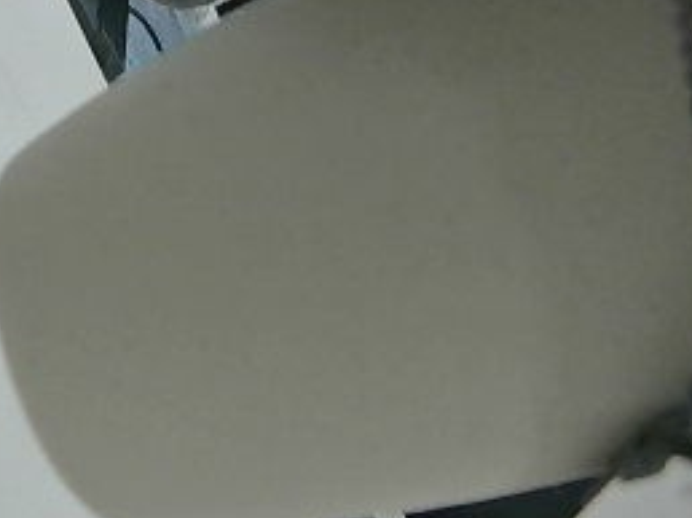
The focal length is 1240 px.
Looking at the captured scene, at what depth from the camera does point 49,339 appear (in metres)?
0.134

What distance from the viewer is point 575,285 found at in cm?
11.0

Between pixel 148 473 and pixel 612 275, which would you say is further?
pixel 148 473

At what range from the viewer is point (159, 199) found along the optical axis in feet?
0.408

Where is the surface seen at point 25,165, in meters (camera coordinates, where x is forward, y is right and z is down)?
(0.139, -0.036, -0.011)

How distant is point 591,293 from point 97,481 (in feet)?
0.195

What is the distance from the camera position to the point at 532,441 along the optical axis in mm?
118

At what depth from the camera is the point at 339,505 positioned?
0.429ft

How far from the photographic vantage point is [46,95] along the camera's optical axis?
54.0cm

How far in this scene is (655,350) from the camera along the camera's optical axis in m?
0.110

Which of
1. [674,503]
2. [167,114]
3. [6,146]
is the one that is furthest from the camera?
[6,146]

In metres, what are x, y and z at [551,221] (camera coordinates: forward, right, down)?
(0.109, 0.018, -0.003)

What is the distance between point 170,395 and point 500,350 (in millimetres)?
35

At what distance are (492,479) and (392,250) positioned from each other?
0.025 meters

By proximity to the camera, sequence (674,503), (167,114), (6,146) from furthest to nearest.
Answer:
(6,146), (167,114), (674,503)

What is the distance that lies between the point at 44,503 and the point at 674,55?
0.384 metres

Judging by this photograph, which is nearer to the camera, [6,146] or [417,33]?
[417,33]

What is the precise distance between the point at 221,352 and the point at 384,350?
0.69 inches

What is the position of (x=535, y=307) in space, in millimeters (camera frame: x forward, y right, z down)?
(111, 17, 4)

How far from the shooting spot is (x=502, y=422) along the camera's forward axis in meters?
0.117

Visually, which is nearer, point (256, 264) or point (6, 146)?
point (256, 264)

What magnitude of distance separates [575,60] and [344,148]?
23 mm

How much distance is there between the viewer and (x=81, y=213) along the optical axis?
0.130m
